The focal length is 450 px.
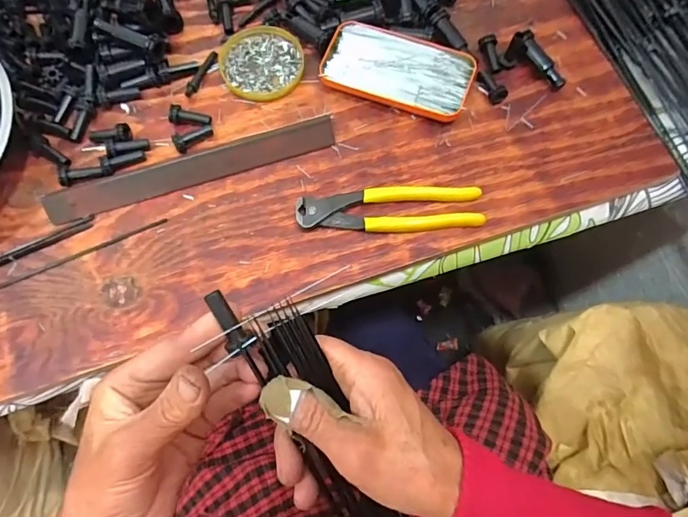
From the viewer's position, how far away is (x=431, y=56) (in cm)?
45.7

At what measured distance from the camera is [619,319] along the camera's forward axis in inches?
22.91

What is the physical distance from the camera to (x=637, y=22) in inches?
19.05

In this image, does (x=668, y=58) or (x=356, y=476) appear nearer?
(x=356, y=476)

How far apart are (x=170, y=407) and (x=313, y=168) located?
261 mm

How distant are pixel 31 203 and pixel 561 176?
50.0cm

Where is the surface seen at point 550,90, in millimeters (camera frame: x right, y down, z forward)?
(211, -172, 462)

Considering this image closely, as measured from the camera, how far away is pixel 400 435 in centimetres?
23.4

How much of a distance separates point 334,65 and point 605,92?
0.279 metres

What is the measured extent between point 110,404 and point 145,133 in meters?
0.288

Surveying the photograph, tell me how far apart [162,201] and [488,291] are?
91.5 cm

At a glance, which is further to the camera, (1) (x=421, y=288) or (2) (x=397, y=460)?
(1) (x=421, y=288)

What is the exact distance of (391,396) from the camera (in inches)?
9.63

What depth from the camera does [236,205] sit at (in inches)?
16.45

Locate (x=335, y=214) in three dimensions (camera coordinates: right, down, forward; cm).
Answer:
(-0.7, -4.0, 40.8)

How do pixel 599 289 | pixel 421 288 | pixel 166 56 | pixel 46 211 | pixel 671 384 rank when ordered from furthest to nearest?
pixel 421 288
pixel 599 289
pixel 671 384
pixel 166 56
pixel 46 211

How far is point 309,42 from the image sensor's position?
47.8 cm

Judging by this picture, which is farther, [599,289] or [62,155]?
[599,289]

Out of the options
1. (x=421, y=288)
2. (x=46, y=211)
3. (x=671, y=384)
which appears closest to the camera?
(x=46, y=211)

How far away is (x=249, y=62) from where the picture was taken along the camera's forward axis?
46.5 cm

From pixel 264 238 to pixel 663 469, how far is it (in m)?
0.572

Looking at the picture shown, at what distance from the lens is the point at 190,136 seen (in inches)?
16.93

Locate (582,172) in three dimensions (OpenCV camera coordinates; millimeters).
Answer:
(227, -82, 431)
